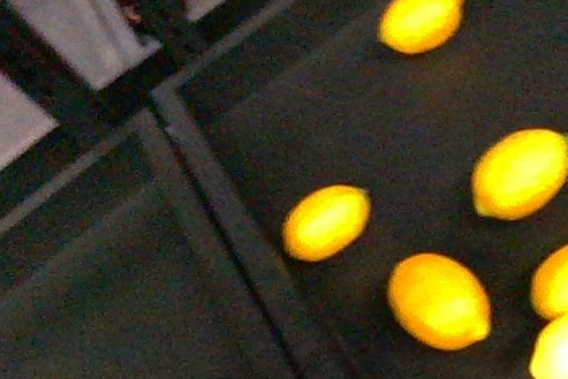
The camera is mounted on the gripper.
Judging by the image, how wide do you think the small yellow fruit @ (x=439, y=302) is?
77 mm
